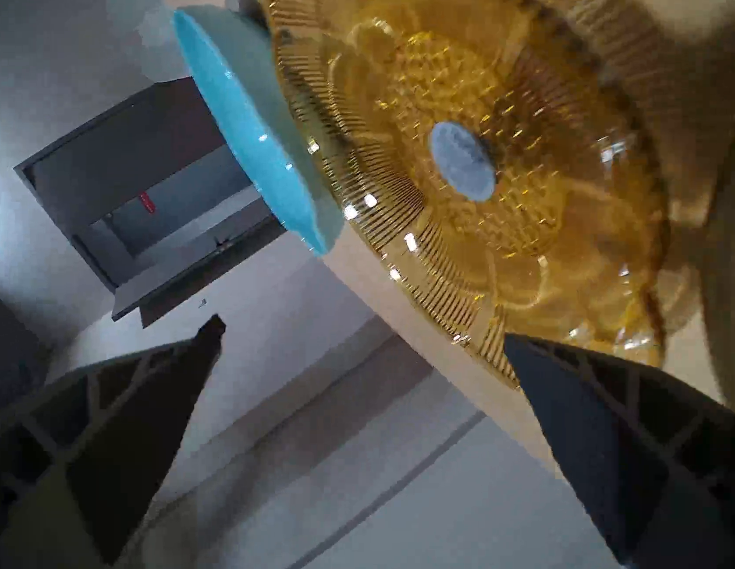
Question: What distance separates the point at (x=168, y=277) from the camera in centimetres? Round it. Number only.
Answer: 356

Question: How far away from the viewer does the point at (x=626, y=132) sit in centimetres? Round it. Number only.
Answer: 11

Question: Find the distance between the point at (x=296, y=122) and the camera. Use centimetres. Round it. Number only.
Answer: 25

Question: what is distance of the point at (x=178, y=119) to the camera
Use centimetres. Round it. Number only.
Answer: 351

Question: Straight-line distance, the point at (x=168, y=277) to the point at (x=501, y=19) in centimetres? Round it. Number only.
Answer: 386

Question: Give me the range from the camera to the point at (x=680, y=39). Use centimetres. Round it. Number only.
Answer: 8

